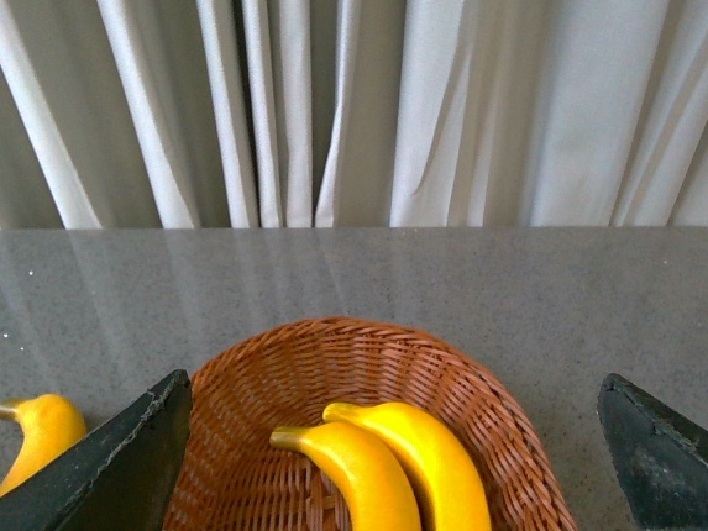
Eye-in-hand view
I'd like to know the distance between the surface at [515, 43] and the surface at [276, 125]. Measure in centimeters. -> The straight-line distance between the surface at [515, 43] and the surface at [276, 125] is 27.6 cm.
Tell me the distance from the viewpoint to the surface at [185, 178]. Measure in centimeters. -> The surface at [185, 178] appears at a camera distance of 63.1 cm.
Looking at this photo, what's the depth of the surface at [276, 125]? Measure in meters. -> From the lens, the surface at [276, 125] is about 0.578 m away.
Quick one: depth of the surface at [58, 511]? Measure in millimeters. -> The z-distance from the camera to the surface at [58, 511] is 61 mm.
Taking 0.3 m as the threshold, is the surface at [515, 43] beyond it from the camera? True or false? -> true
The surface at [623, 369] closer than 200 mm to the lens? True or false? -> false
